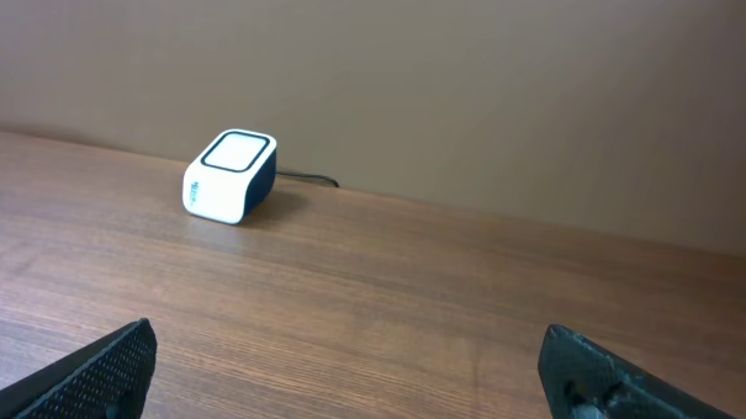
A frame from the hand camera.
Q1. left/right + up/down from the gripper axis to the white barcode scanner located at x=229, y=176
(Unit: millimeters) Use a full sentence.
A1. In the gripper frame, pointing the fingers straight at the white barcode scanner located at x=229, y=176 calls for a shift of 149 millimeters left and 113 millimeters down.

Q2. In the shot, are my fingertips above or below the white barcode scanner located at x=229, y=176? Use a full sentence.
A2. The fingertips appear below the white barcode scanner located at x=229, y=176 in the shot.

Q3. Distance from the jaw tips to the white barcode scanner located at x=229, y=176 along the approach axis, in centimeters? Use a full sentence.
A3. In the gripper's forward direction, the gap from the tips to the white barcode scanner located at x=229, y=176 measures 38.7 centimeters.

